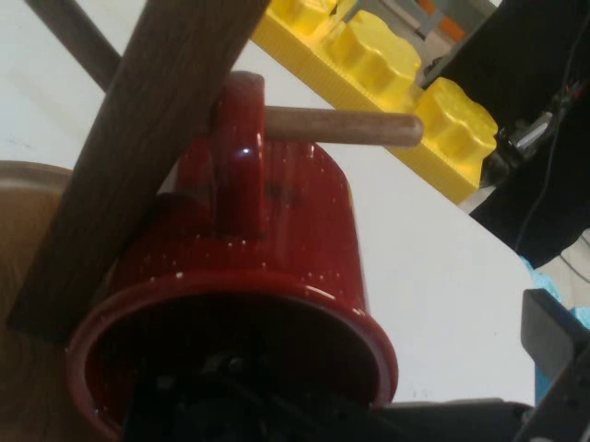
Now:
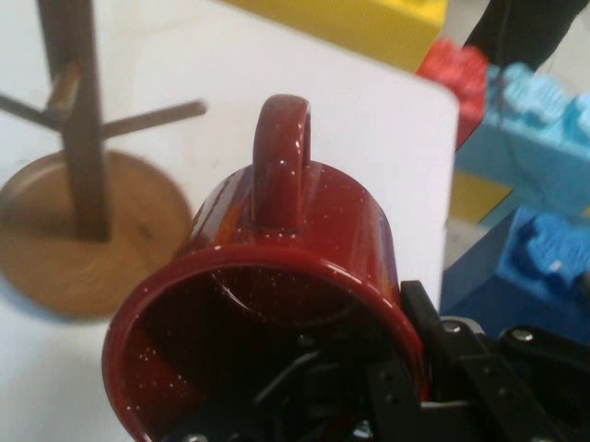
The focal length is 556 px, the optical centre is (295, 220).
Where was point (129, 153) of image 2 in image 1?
hidden
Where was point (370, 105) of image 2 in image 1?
[442, 252]
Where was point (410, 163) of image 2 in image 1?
[490, 344]
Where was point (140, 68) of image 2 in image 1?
hidden
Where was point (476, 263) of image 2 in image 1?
out of view
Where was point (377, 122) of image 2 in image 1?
[451, 276]
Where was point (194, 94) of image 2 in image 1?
hidden
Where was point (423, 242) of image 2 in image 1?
out of view
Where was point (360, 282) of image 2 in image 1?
moved
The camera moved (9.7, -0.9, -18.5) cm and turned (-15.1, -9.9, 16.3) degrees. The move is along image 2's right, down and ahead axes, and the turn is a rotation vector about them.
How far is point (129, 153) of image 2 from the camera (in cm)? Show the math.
Same point in image 1: hidden, so can't triangulate
Depth ≈ 48.3 cm
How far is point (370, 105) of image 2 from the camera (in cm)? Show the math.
Same point in image 1: (442, 252)
Lens distortion: small
With the camera's turn undone = (442, 252) rotated by (15.1, 9.9, -16.3) degrees = (538, 41)
Parallax in x = 538 - 370 = 168 px
Pixels from centre = 538 - 295 = 243 px
Depth = (focal length × move right - pixels from centre × move ahead) / parallax = (556 × 9.7 - 243 × (-18.5)) / 168 = (5393.2 - (-4495.5)) / 168 = 9888.7 / 168 = 58.9 cm
